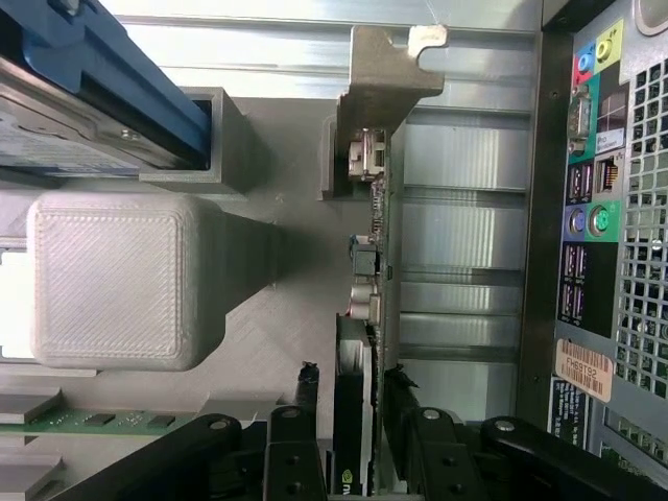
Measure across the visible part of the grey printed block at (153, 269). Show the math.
Actual size: about 2.8 cm
Endpoints: (153, 194), (153, 371)
Size in the image = 371 - 194 = 177 px
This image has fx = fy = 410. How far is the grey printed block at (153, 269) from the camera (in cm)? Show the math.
Depth = focal length * actual size / size in the image = 410 * 2.8 / 177 = 6.5 cm
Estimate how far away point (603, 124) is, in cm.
16.4
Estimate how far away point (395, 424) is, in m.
0.119
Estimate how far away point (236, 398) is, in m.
0.207
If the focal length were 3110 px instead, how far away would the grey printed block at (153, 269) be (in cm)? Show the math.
Depth = focal length * actual size / size in the image = 3110 * 2.8 / 177 = 49.2 cm
